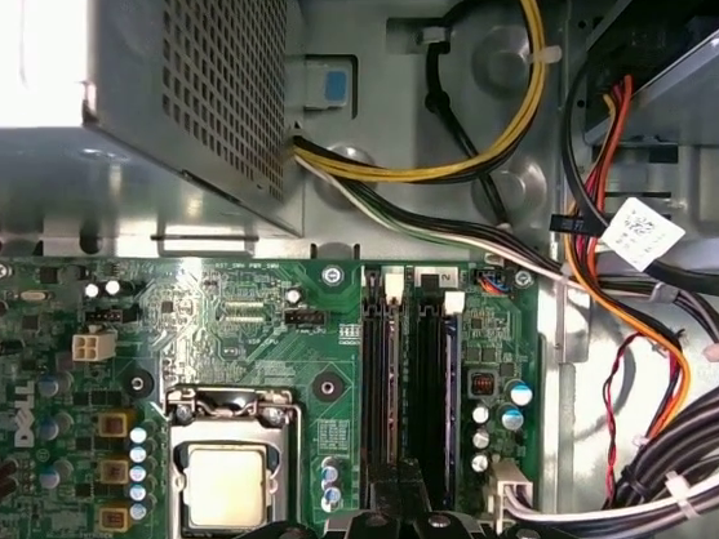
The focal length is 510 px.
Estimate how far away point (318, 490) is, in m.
0.197
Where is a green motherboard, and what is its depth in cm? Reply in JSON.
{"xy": [154, 409], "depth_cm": 19.9}
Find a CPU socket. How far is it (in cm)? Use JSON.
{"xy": [234, 437], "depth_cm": 19.3}
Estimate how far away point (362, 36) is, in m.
0.207
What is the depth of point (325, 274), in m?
0.198
